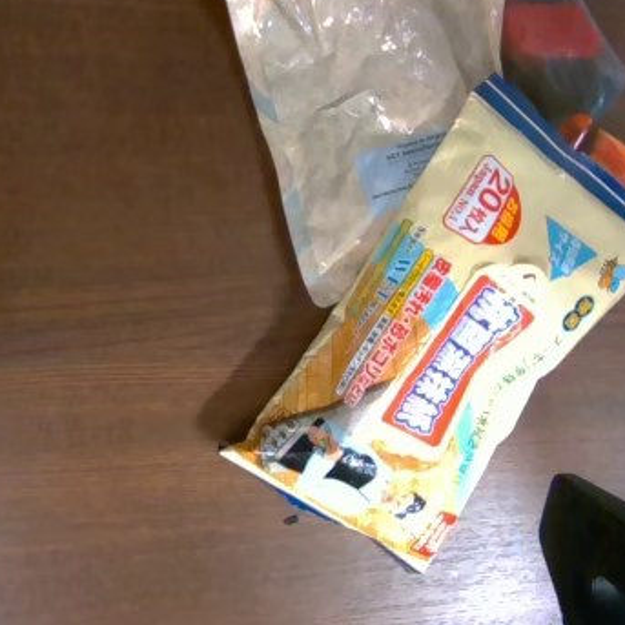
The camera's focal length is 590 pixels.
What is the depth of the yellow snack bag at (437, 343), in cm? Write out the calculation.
Real size: about 21.2 cm
Endpoints: (307, 506), (587, 158)
Apparent size = sqrt((587 - 307)^2 + (506 - 158)^2) = 447 px
Distance = focal length * real size / apparent size = 590 * 21.2 / 447 = 28.0 cm
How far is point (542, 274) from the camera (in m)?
0.28
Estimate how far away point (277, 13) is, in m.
0.28
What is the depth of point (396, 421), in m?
0.28
